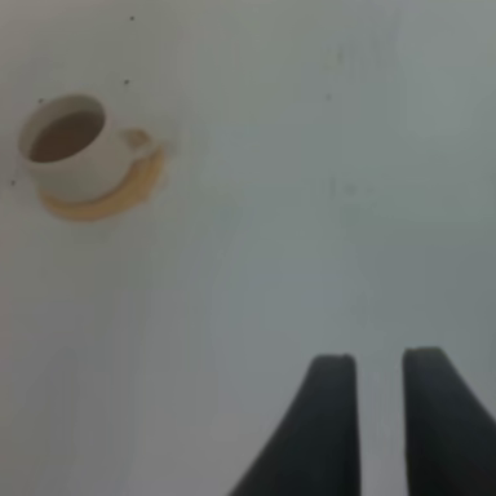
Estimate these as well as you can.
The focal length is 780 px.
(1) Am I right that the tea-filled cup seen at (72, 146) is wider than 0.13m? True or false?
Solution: false
